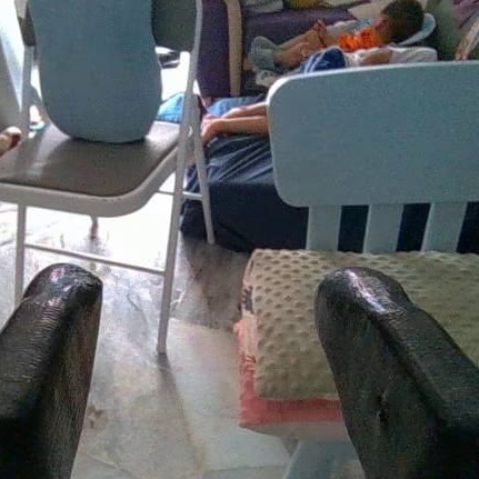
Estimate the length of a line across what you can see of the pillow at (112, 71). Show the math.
Actual size ≈ 25.3 cm
Endpoints: (40, 71), (159, 71)
Size in pixels = 159 - 40 = 119 px
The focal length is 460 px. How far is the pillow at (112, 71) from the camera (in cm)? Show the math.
Depth = focal length · actual size / size in pixels = 460 · 25.3 / 119 = 97.8 cm
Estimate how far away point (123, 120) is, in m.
0.942
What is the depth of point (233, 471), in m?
0.846
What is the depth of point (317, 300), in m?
0.108
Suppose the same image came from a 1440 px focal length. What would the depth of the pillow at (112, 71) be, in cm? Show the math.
Depth = focal length · actual size / size in pixels = 1440 · 25.3 / 119 = 306.2 cm
